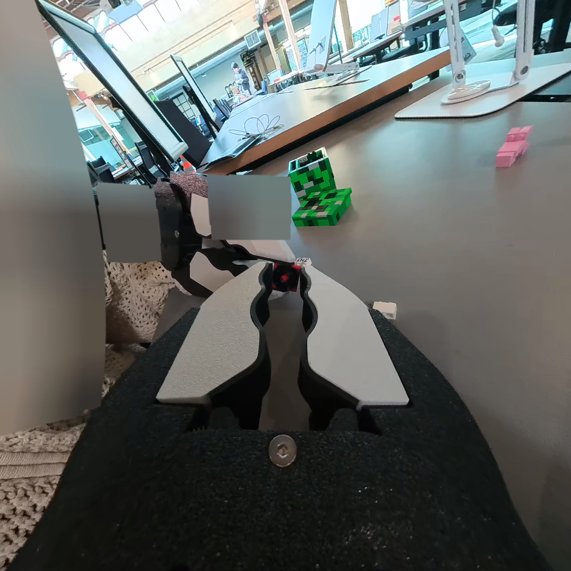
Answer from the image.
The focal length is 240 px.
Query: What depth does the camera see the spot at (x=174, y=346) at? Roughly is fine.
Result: 8 centimetres.
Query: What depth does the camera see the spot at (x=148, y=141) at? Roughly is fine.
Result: 61 centimetres.
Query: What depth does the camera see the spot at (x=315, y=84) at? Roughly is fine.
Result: 137 centimetres.
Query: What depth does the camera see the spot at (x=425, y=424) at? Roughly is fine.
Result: 6 centimetres.
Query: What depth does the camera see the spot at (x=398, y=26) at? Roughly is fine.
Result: 418 centimetres.
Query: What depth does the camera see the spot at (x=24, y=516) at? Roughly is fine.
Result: 16 centimetres.
